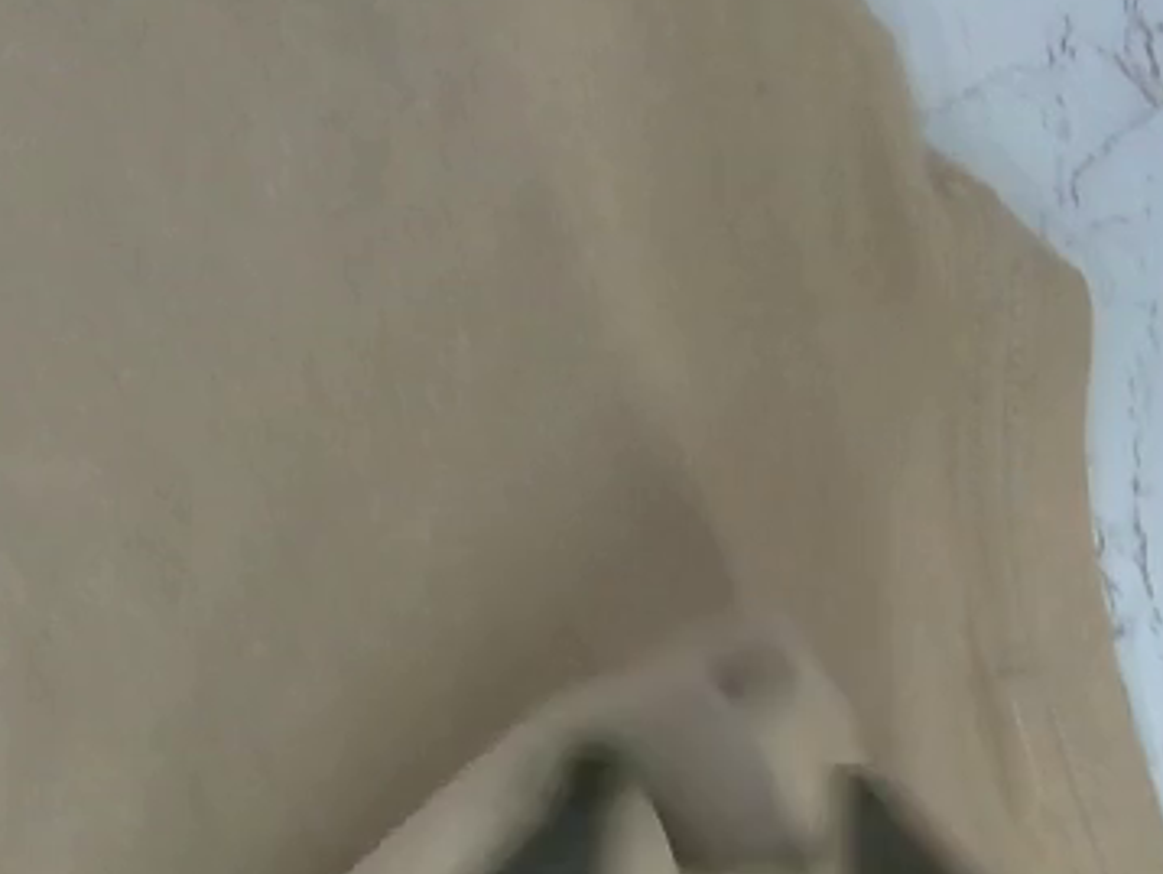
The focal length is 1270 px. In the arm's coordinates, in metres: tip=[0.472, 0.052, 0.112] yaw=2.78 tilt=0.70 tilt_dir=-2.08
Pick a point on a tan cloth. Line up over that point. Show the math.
Tan cloth: pixel (306, 297)
Spot straight below the gripper: (661, 647)
Gap right in the image ≈ -0.063 m
Gap up in the image ≈ 0.065 m
Image right, in the arm's axes = (cos(yaw), sin(yaw)) = (cos(2.78), sin(2.78)) = (-0.935, 0.354)
Image up, in the arm's axes = (-sin(yaw), cos(yaw)) = (-0.354, -0.935)
Move = gap right · image right + gap up · image up = -0.063 · (-0.935, 0.354) + 0.065 · (-0.354, -0.935) = (0.036, -0.083) m
Target = tip + move = (0.472, 0.052) + (0.036, -0.083) = (0.508, -0.031) m
Distance to move = √(0.036² + (-0.083)²) = 0.090 m
Lined up before the move (within 0.02 m)? 0.090 ≥ 0.02, so no
